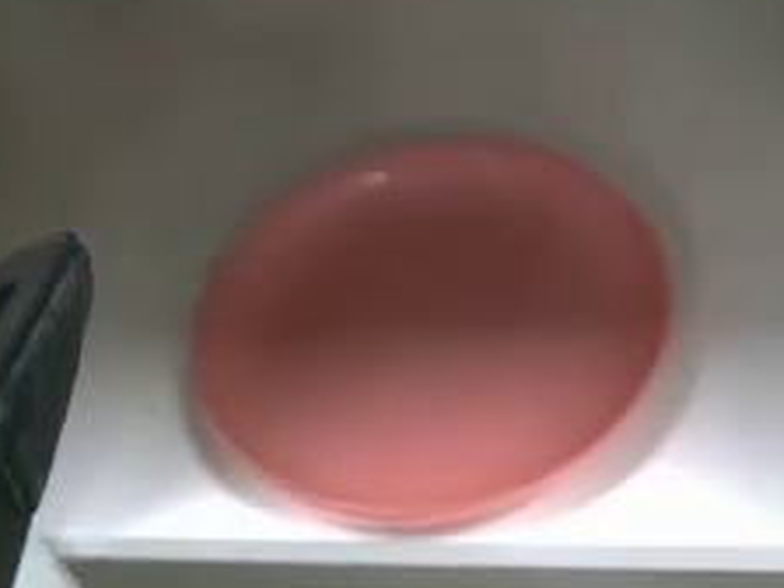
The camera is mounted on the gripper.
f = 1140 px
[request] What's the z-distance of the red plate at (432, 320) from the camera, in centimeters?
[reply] Its depth is about 39.1 cm.
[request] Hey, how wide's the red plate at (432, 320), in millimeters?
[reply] I'd say 157 mm.
